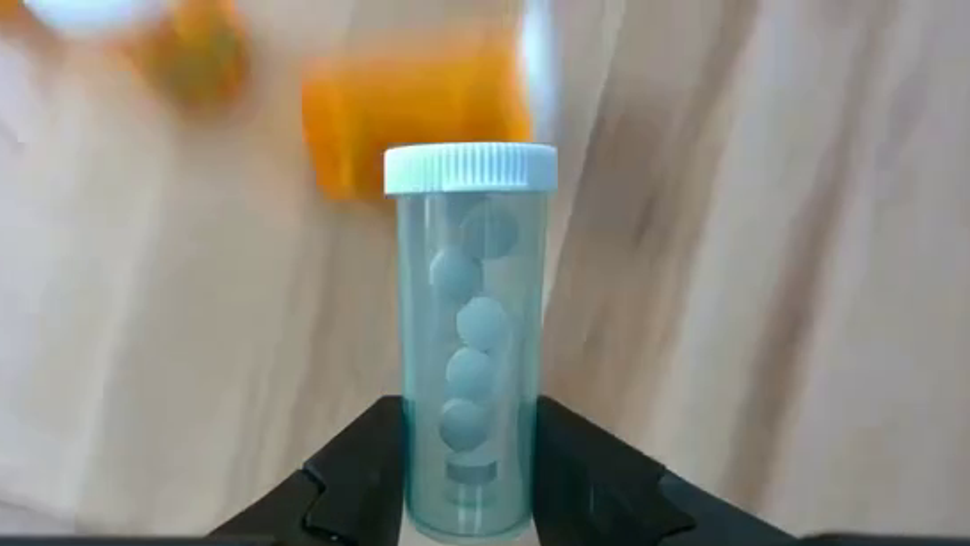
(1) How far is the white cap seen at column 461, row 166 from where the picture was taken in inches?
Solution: approx. 3.2in
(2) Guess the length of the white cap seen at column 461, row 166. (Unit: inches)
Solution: approx. 1.0in
